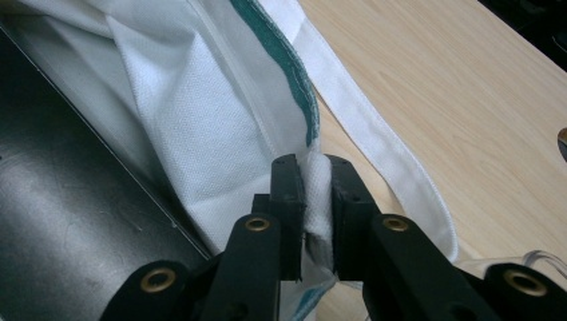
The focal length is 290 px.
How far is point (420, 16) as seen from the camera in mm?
261

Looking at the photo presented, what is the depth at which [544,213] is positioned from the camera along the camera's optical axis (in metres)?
0.21

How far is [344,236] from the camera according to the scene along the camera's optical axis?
7.5 cm

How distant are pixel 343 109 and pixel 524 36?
982mm

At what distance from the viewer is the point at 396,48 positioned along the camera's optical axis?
0.778 feet

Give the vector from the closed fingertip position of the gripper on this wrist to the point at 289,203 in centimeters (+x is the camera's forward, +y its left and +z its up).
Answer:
(-3.9, 0.7, -0.5)

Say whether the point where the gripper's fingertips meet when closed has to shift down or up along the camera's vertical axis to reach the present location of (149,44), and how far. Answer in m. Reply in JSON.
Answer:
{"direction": "up", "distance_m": 0.057}

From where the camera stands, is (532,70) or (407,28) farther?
(532,70)

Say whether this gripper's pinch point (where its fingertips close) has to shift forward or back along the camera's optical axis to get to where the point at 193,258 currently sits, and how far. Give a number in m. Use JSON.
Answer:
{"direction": "back", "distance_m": 0.021}

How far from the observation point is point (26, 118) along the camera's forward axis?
0.310 ft

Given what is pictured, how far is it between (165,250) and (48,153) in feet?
0.16

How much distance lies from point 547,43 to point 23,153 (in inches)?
43.20

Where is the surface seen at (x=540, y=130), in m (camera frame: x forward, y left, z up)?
(0.242, -0.216, 0.025)

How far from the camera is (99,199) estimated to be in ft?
0.30

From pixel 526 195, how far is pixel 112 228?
0.26 m

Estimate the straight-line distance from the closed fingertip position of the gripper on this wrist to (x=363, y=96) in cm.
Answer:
11.8

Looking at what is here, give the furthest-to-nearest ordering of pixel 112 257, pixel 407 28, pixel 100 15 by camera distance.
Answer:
pixel 407 28
pixel 100 15
pixel 112 257

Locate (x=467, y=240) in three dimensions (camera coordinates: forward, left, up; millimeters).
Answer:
(185, -118, -51)

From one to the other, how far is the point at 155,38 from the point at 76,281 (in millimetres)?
96

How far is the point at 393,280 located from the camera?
0.06 meters

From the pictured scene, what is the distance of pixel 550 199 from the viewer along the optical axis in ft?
0.70

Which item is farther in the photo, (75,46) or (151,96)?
(75,46)

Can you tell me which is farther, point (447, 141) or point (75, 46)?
point (447, 141)

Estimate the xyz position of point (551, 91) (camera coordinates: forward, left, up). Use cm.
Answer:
(26.4, -24.6, 6.3)

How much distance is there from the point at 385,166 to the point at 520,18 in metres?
1.79

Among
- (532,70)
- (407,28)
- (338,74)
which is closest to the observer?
(338,74)

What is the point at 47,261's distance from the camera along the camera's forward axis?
0.273ft
